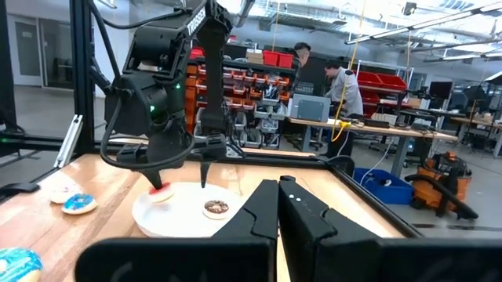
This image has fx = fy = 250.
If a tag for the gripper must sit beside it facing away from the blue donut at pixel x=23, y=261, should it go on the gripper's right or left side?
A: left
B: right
B: right
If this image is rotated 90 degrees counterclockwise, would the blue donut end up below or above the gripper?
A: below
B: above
A: below
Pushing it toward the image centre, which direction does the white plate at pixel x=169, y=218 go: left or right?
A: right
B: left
A: right
